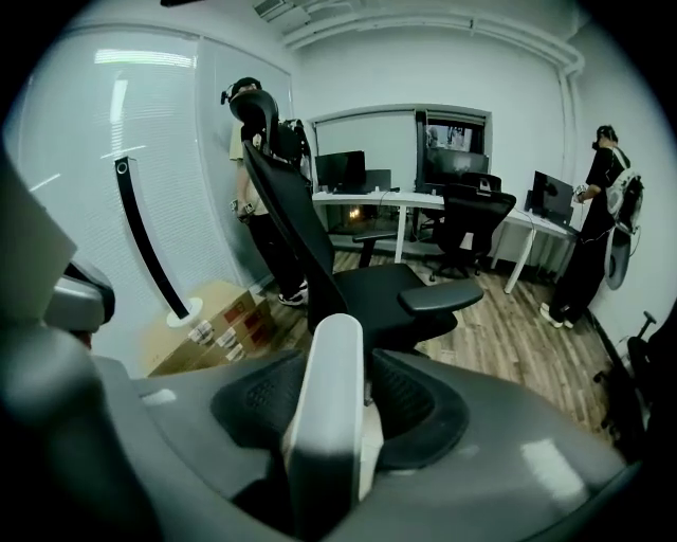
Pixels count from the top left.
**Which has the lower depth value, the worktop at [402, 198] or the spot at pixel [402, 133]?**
worktop at [402, 198]

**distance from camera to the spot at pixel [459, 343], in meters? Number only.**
0.85

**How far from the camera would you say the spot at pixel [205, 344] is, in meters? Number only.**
0.64

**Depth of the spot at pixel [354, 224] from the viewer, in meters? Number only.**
2.83

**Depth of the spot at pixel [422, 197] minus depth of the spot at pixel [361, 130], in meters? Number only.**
-0.28

